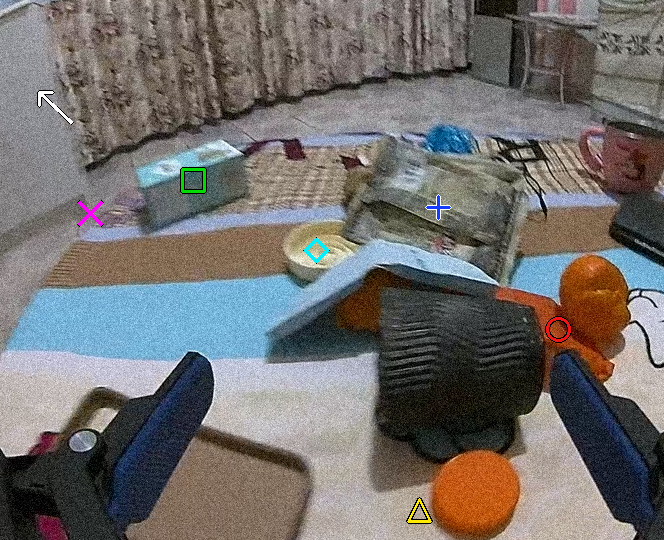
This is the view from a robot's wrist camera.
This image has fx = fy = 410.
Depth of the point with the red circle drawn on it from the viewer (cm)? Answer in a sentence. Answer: From where the picture was taken, the point with the red circle drawn on it is about 22.5 cm away.
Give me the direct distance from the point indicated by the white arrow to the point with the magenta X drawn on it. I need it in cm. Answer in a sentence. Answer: The straight-line distance between the point indicated by the white arrow and the point with the magenta X drawn on it is 56.9 cm.
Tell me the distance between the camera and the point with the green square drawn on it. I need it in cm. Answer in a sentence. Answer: In this image, the depth of the point with the green square drawn on it is roughly 38.3 cm.
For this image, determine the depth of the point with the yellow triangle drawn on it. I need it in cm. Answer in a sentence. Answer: In this image, the depth of the point with the yellow triangle drawn on it is roughly 16.1 cm.
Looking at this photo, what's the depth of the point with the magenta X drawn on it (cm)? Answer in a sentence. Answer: From where the picture was taken, the point with the magenta X drawn on it is about 154.0 cm away.
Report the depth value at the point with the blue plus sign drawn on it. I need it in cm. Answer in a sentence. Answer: The camera depth at the point with the blue plus sign drawn on it is 28.7 cm.
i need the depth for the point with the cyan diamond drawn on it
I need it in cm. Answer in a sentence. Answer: The point with the cyan diamond drawn on it is at a depth of 32.6 cm.
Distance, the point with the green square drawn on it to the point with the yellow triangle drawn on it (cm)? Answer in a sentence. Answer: The segment joining the point with the green square drawn on it and the point with the yellow triangle drawn on it has a length of 34.2 cm.
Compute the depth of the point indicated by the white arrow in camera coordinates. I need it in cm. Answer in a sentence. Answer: The point indicated by the white arrow has a depth from the camera of 124.8 cm.
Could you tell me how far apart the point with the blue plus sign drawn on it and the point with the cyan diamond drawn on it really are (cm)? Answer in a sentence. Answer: The vector from the point with the blue plus sign drawn on it to the point with the cyan diamond drawn on it has a length of 10.1 cm.
